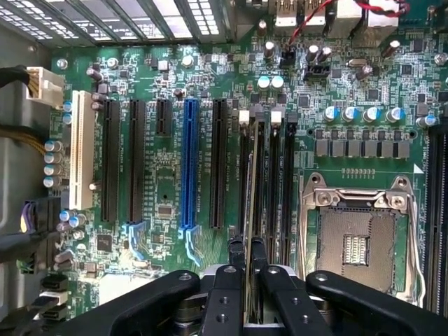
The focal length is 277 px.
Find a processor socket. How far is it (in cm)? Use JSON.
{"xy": [360, 241], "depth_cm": 18.5}
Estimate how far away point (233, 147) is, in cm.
19.6
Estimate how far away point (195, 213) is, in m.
0.199
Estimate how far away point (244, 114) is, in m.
0.177
